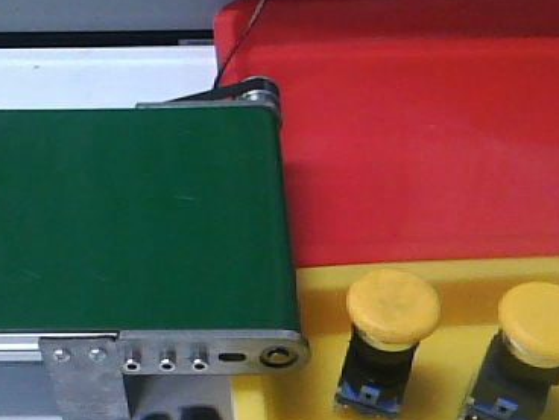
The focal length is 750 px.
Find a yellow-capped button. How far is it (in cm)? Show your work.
Position in the image: (392, 305)
Opposite edges: (348, 307), (439, 307)
Span in pixels = 439 - 348 = 91 px
True span ≈ 3.7 cm
Distance = focal length · true span / span in pixels = 750 · 3.7 / 91 = 30.5 cm
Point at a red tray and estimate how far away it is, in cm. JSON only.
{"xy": [470, 122], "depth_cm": 49.6}
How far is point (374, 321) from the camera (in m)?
0.303
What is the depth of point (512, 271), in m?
0.378
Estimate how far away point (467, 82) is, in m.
0.523
